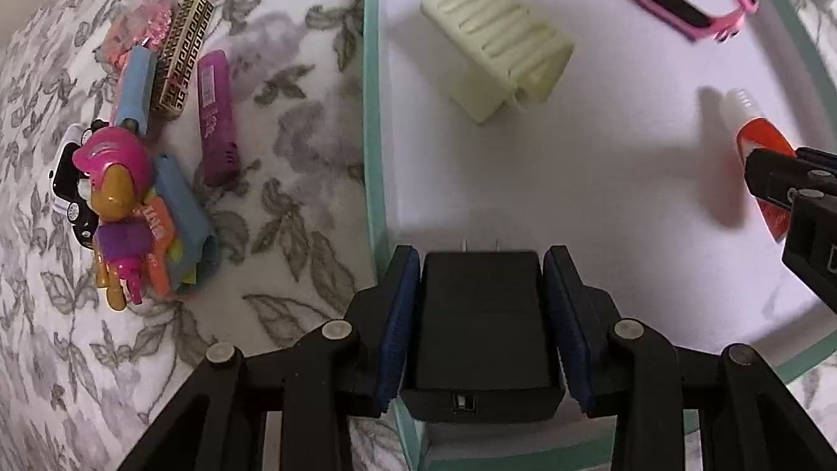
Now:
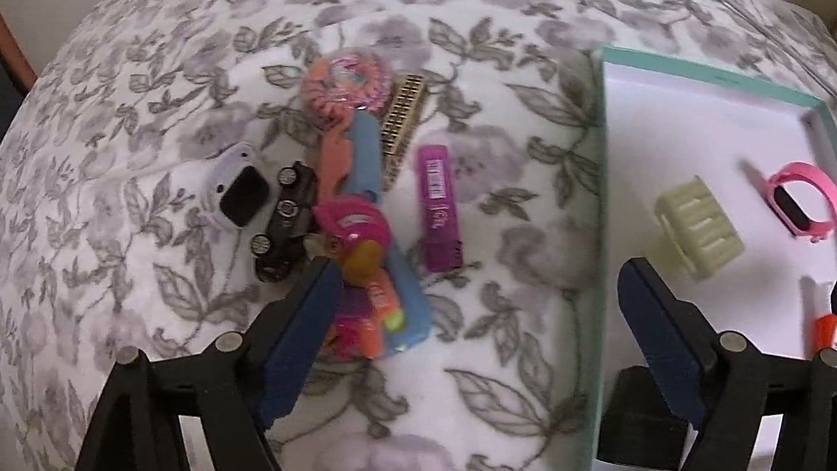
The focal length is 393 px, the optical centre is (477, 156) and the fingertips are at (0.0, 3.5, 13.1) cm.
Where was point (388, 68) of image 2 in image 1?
out of view
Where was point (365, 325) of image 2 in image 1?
[150, 262]
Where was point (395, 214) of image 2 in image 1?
[184, 138]
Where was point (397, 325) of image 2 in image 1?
[179, 255]
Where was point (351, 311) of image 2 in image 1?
[128, 248]
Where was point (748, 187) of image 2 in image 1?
out of view
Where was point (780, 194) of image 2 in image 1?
out of view
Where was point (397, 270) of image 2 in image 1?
[172, 194]
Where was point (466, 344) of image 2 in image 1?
[255, 261]
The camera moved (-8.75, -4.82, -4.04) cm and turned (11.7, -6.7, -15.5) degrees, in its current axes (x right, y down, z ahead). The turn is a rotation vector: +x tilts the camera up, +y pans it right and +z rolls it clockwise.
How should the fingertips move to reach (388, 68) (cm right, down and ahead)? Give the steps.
Match in image 1: out of view, so can't triangulate
Depth ≈ 26.8 cm
Right of the camera ≈ -6.3 cm
Down from the camera ≈ -6.2 cm
Offset = (right, down, depth) − fingertips = (-6.3, -6.2, 26.8) − (0.0, 3.5, 13.1) = (-6.3, -9.7, 13.7) cm
Would closing now pinch that exact spot? no
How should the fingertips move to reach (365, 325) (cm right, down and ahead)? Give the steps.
Match in image 1: (150, 262)
Lens distortion: too large to triangulate
Depth ≈ 17.4 cm
Right of the camera ≈ -5.4 cm
Down from the camera ≈ 8.3 cm
Offset = (right, down, depth) − fingertips = (-5.4, 8.3, 17.4) − (0.0, 3.5, 13.1) = (-5.4, 4.8, 4.3) cm
Would closing now pinch that exact spot? no
